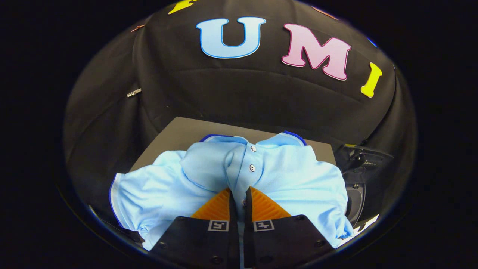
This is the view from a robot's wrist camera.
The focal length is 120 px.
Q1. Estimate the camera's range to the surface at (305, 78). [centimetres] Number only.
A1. 27

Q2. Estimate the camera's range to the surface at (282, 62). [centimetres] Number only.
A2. 25

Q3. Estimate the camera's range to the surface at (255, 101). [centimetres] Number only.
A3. 37

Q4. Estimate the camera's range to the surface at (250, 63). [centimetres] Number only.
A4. 27

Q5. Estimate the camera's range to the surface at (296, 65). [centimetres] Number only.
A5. 25

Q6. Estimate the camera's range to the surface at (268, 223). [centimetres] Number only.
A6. 6

